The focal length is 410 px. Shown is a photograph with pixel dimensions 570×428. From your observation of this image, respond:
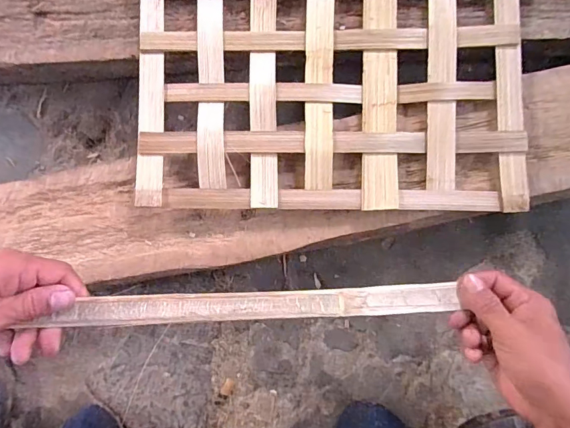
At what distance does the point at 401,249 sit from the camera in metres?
0.437

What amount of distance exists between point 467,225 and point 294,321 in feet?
0.676

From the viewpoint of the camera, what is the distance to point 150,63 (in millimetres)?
391

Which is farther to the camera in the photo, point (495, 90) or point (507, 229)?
point (507, 229)

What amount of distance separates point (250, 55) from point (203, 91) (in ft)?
0.185

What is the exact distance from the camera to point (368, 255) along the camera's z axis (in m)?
0.438

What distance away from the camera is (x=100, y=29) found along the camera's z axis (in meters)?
0.408

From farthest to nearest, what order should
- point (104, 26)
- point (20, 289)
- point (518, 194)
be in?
point (104, 26), point (518, 194), point (20, 289)

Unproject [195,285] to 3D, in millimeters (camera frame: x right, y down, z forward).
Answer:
(-96, 76, 446)

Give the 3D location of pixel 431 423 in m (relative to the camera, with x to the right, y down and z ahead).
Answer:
(0.148, 0.212, 0.431)

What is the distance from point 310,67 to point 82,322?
293mm

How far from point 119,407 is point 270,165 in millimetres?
305

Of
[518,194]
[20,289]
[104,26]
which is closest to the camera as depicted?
[20,289]

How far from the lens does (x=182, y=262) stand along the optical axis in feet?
1.282

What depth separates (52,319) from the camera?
316 millimetres

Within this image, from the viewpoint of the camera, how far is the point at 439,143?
1.236ft

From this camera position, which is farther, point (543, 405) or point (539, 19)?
point (539, 19)

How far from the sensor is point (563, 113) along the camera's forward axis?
0.378 metres

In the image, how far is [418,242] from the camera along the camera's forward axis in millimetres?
436

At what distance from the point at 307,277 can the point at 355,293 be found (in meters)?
0.100

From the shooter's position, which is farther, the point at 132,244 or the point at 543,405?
the point at 132,244

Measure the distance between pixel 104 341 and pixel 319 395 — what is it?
0.780ft

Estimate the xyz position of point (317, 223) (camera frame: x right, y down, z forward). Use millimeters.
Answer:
(31, 8, 389)
